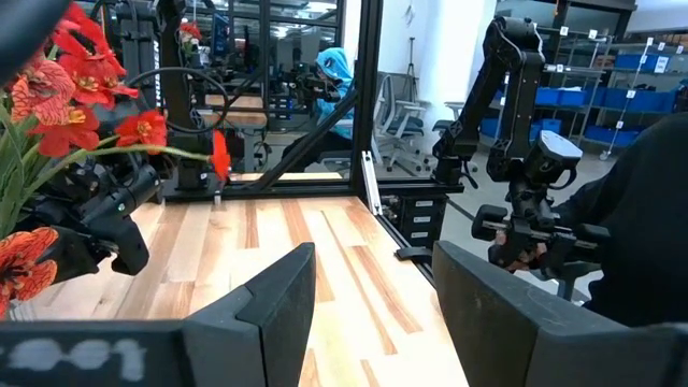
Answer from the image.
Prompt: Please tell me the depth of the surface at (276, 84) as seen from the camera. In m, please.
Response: Maybe 2.340m.

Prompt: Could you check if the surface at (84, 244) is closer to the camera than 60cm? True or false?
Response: true

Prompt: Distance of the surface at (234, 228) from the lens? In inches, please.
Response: About 24.4in.

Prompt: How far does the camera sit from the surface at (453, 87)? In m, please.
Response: Somewhere near 4.063m.

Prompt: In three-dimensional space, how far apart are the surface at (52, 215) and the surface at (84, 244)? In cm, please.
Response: ~4.0cm

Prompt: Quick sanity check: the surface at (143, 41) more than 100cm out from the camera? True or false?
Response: false

